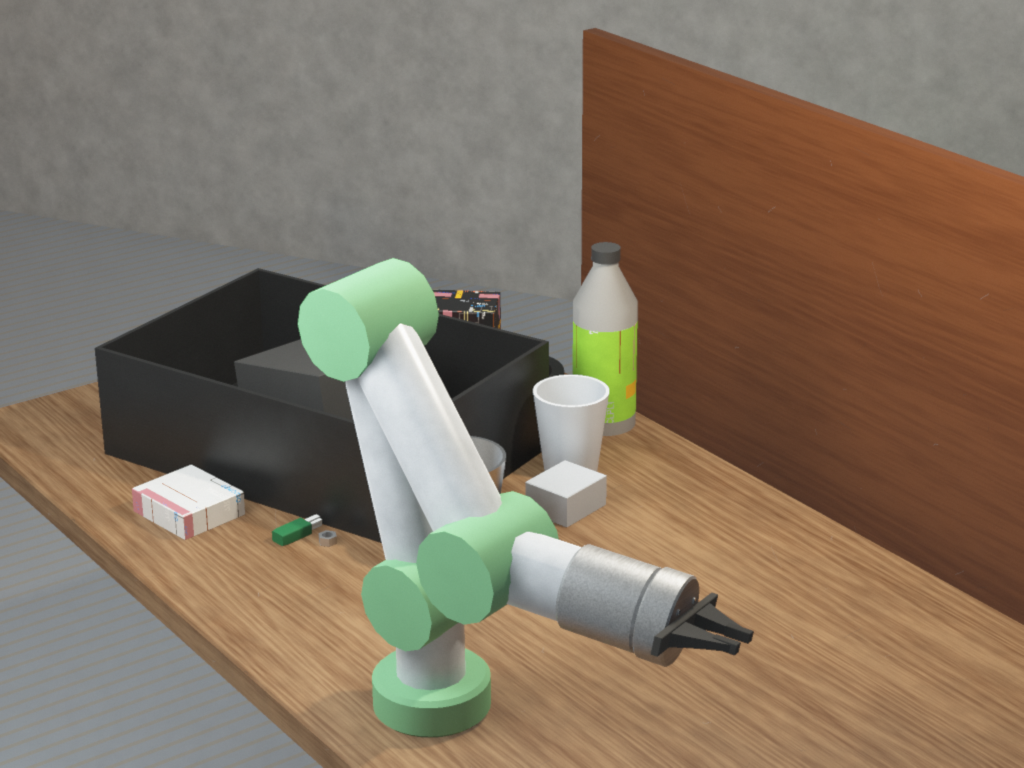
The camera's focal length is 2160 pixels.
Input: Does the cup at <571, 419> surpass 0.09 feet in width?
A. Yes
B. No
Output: A.
